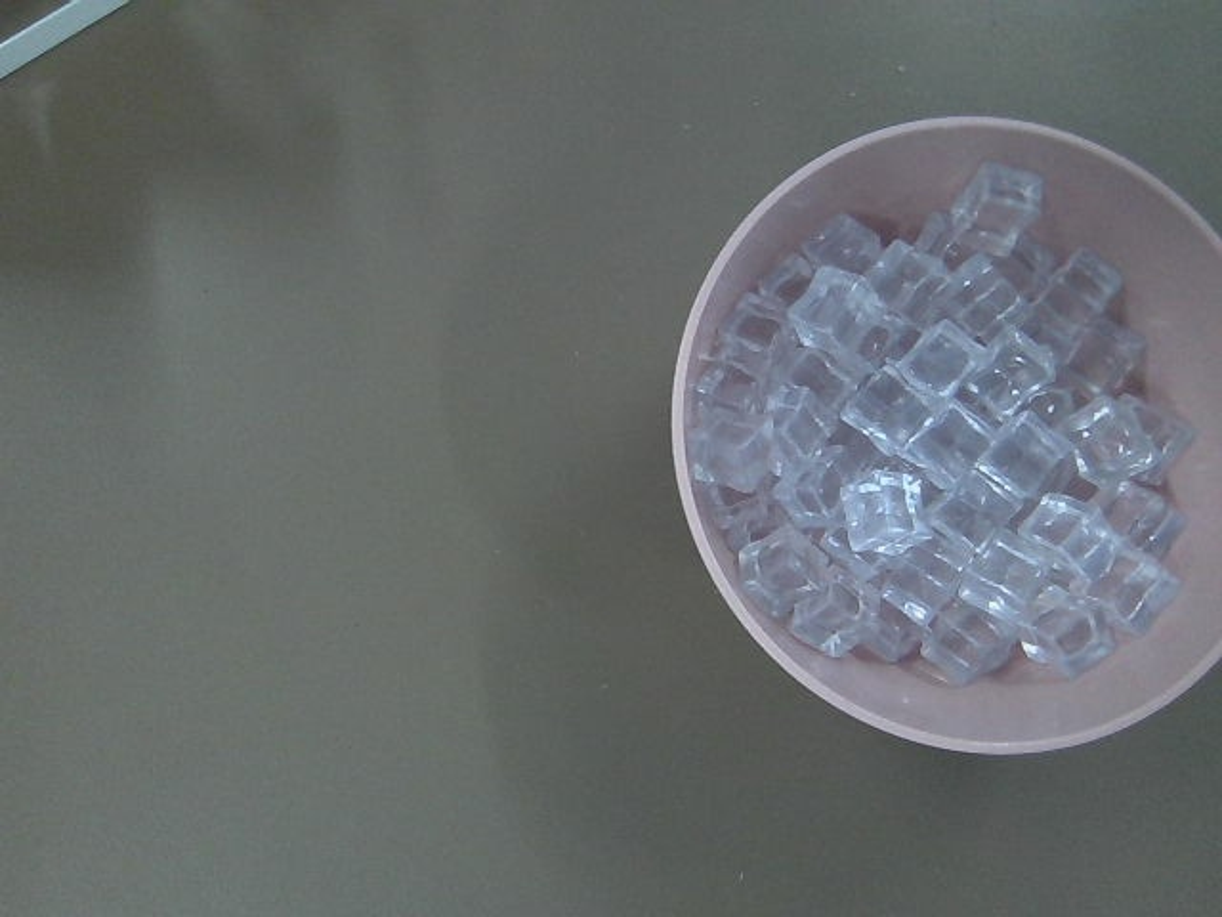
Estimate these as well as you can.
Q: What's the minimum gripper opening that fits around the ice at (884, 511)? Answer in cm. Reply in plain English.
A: The breadth of the ice at (884, 511) is about 2.7 cm.
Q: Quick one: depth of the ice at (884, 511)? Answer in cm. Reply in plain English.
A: The distance between the lens and the ice at (884, 511) is 30.9 cm.
